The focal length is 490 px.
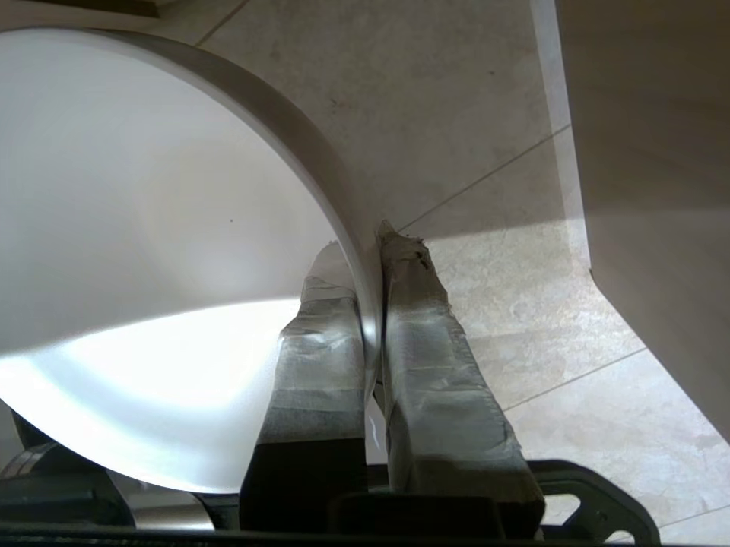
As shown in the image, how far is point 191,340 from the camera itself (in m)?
0.169

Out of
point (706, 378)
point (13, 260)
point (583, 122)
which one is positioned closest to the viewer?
point (13, 260)

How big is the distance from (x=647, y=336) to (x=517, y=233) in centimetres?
21.0

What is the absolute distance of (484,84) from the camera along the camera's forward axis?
0.563 m

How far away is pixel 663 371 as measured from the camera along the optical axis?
2.364ft

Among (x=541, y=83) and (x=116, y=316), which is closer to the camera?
(x=116, y=316)

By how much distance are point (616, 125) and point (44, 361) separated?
17.81 inches

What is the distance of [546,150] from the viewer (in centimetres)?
58.9

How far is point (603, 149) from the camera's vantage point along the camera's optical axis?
0.484 m

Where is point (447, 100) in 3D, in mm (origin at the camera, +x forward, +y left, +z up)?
(574, -94, 200)

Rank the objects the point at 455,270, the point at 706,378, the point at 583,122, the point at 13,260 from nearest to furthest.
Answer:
the point at 13,260
the point at 706,378
the point at 583,122
the point at 455,270

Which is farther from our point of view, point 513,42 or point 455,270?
point 455,270

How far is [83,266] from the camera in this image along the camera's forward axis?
155mm

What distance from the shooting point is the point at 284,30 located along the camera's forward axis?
563 mm

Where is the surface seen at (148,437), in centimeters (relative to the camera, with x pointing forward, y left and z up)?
(15.9, 7.3, -5.5)

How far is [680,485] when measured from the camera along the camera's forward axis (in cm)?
80.7

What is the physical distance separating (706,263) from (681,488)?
0.649 metres

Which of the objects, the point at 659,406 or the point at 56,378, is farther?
the point at 659,406

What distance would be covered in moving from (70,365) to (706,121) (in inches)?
13.66

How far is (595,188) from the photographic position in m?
0.541

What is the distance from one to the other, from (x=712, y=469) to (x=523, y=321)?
15.93 inches

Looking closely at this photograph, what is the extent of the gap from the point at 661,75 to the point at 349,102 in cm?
33.8

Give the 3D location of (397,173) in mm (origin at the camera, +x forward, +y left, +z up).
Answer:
(618, -39, 125)
